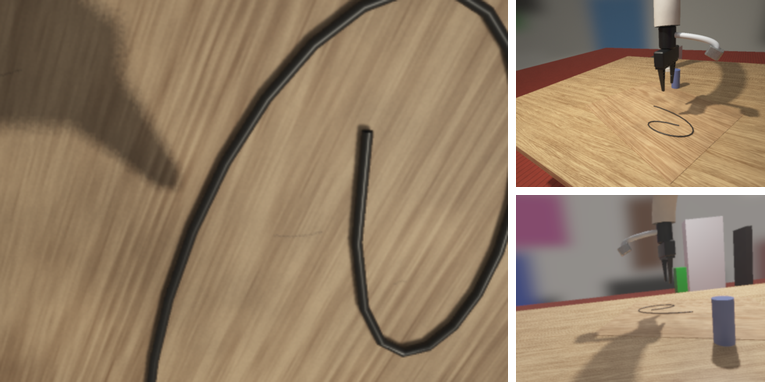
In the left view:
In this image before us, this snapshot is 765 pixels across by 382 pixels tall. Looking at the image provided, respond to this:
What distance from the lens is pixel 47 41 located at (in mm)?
183

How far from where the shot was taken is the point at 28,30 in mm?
181

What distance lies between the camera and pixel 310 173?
0.671 feet

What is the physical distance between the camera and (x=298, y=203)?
20.8 centimetres

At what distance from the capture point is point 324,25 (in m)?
0.187

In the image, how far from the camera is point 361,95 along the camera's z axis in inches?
7.70

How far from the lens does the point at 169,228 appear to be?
0.685 feet

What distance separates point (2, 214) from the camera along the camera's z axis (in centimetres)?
20.3

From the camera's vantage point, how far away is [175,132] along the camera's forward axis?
0.643ft
